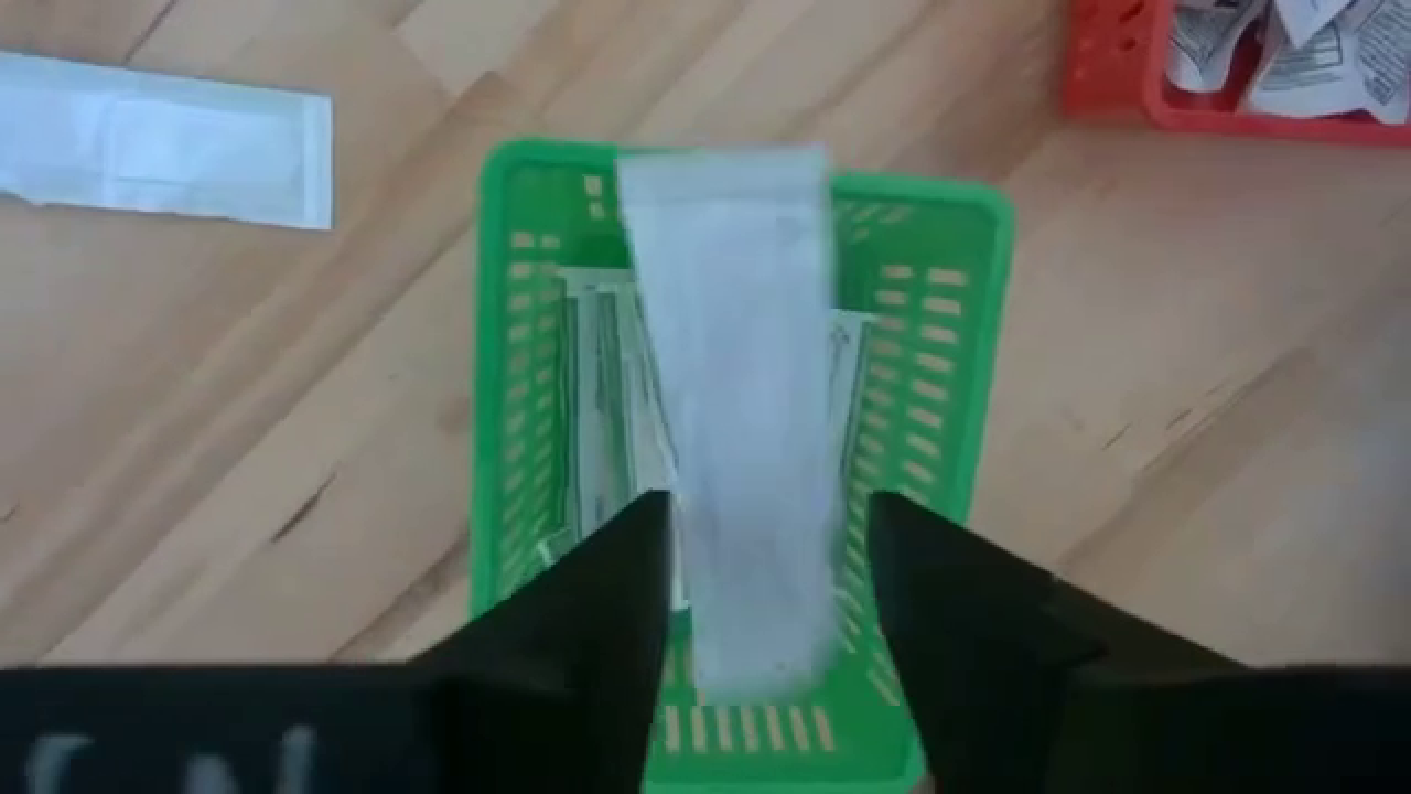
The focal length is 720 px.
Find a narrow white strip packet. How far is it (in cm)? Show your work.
Location: (124, 140)
Edge pixels: (159, 211), (172, 79)
Size in pixels = sqrt((172 - 159)^2 + (211 - 79)^2) = 133 px
Physical size: about 3.3 cm
Depth = focal length * physical size / size in pixels = 720 * 3.3 / 133 = 17.9 cm
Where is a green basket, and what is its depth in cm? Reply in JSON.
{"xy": [922, 230], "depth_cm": 16.9}
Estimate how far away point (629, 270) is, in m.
0.194
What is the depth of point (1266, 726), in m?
0.040
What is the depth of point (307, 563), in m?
0.209
